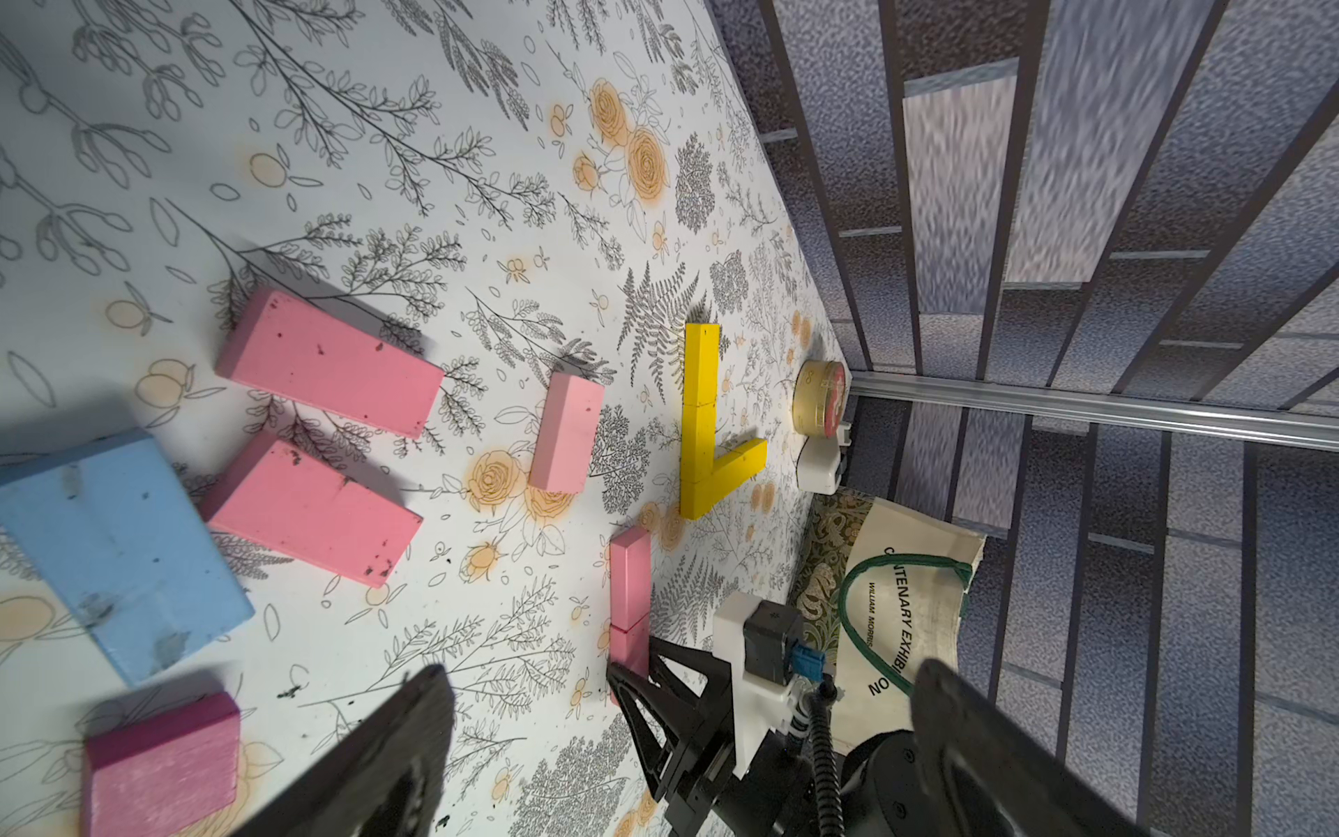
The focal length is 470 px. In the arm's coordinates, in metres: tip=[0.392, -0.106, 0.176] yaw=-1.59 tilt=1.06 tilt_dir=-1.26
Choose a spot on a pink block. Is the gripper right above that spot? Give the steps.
Pink block: pixel (295, 353)
Where the gripper would land: (338, 532)
Error right in the picture: about -0.006 m
Error up in the picture: about 0.059 m
Picture right, in the arm's axes = (cos(yaw), sin(yaw)) = (cos(-1.59), sin(-1.59)) = (-0.019, -1.000)
Picture up, in the arm's axes = (-sin(yaw), cos(yaw)) = (1.000, -0.019)
Move = error right * picture right + error up * picture up = -0.006 * (-0.019, -1.000) + 0.059 * (1.000, -0.019) = (0.059, 0.005) m
New position = tip + move = (0.392, -0.106) + (0.059, 0.005) = (0.451, -0.101) m
Length of the move = sqrt(0.059^2 + 0.005^2) = 0.059 m
Lined up (within 0.02 m)? 0.059 >= 0.02, so no
